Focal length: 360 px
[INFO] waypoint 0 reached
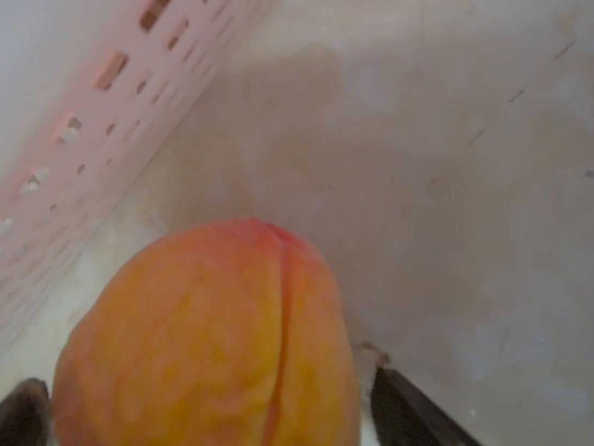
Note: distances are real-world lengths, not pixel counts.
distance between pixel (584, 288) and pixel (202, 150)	0.115 m.
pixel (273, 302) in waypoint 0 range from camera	0.080 m.
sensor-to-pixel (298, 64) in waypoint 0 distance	0.121 m.
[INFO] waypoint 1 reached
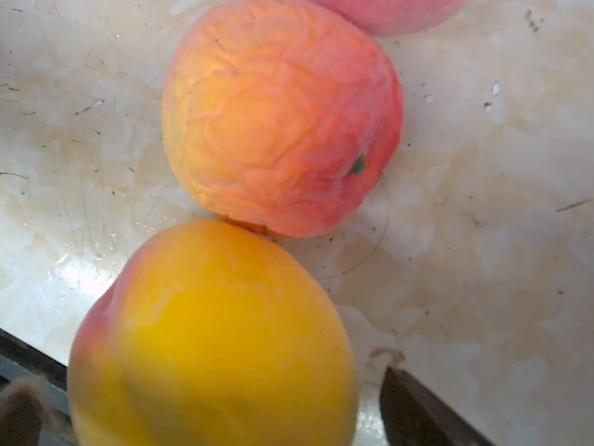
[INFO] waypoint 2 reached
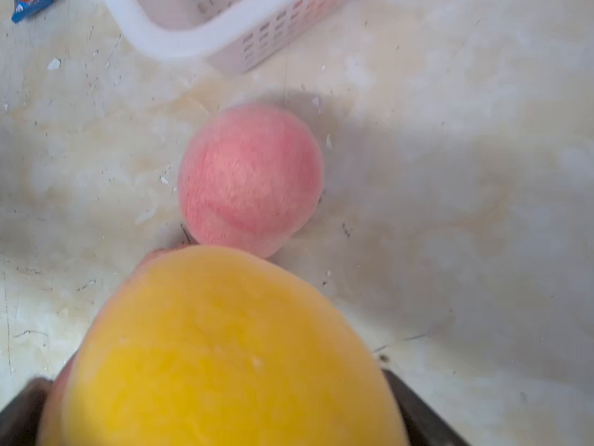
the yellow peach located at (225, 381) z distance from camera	0.066 m.
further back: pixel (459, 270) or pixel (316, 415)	Pixel (459, 270).
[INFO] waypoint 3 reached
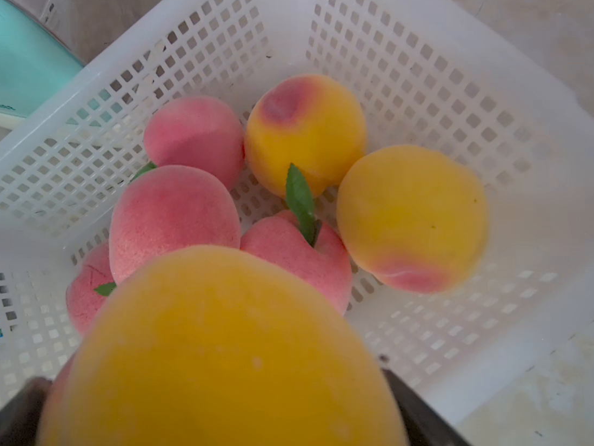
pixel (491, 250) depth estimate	0.224 m.
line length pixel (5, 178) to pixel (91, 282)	0.103 m.
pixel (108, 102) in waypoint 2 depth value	0.261 m.
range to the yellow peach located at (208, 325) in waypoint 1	0.084 m.
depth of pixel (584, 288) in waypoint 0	0.120 m.
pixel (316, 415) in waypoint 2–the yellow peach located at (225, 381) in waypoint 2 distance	0.017 m.
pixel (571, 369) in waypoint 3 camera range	0.275 m.
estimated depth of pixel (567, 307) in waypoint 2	0.243 m.
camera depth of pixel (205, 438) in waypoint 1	0.082 m.
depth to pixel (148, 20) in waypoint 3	0.225 m.
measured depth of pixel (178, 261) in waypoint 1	0.091 m.
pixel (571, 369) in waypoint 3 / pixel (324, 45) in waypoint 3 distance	0.251 m.
